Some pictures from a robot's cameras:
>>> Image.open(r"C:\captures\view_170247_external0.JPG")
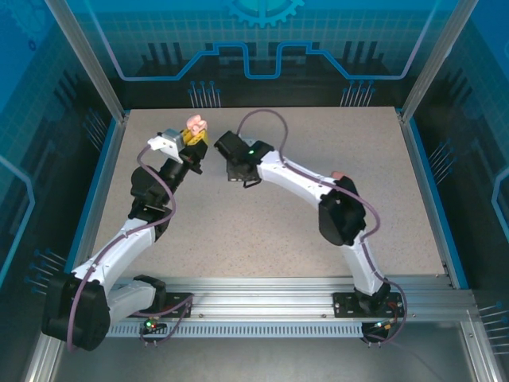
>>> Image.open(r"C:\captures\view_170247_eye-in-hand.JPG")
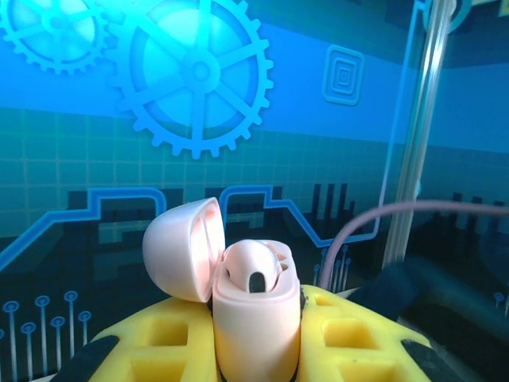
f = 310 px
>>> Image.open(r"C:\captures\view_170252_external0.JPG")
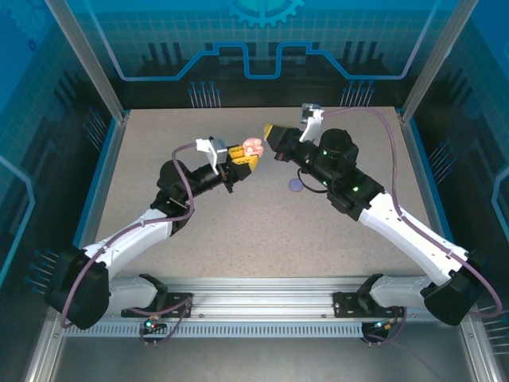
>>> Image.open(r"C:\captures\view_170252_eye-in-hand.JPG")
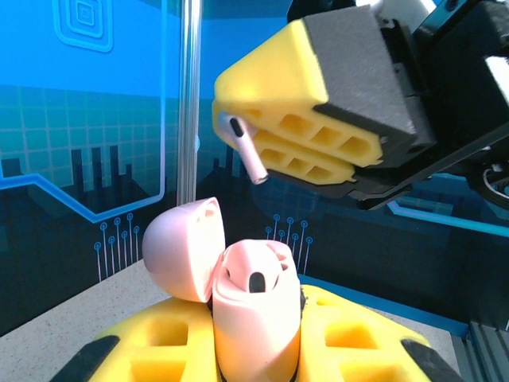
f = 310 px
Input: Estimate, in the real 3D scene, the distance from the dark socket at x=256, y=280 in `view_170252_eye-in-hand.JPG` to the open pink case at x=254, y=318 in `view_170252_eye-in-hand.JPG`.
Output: 0.008 m
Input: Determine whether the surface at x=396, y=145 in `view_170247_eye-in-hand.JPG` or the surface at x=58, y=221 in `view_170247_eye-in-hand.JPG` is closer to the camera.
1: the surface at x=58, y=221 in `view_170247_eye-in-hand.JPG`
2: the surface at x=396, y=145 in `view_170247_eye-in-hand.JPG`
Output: 1
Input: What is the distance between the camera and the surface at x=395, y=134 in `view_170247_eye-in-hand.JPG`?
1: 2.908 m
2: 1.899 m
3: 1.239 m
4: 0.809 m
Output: 4
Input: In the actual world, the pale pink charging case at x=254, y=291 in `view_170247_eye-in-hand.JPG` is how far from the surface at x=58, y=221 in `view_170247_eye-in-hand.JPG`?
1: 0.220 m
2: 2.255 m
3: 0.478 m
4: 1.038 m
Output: 3
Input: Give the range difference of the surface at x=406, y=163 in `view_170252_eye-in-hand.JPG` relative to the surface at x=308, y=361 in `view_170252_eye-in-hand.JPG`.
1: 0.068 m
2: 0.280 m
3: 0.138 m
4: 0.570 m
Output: 1
